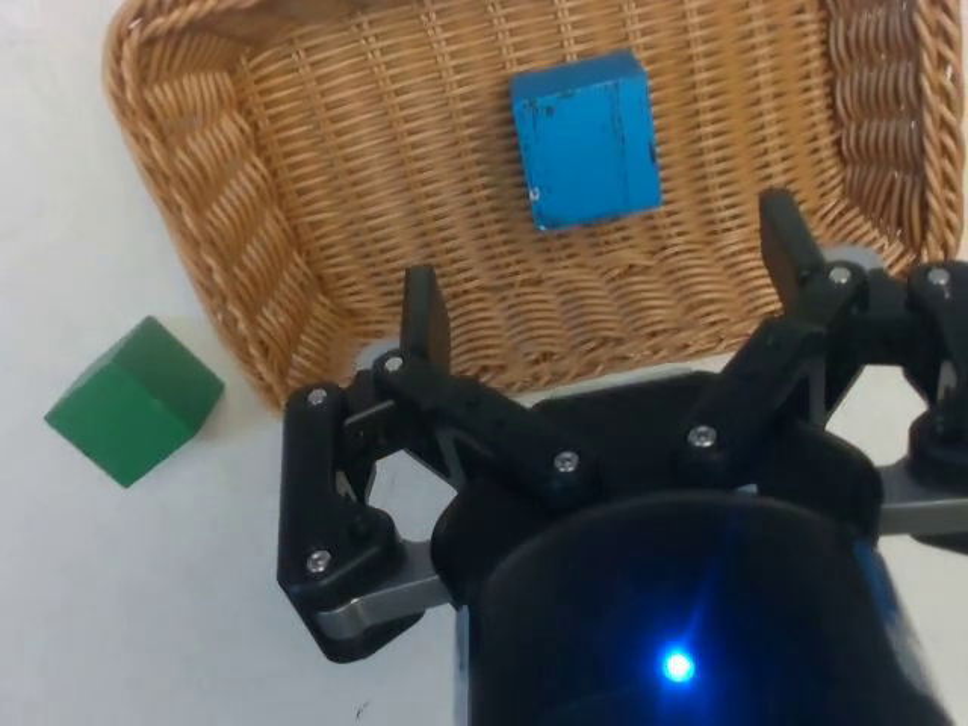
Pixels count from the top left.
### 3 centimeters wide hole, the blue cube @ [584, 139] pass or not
no

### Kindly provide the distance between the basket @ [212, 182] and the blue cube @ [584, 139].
15.1 centimeters

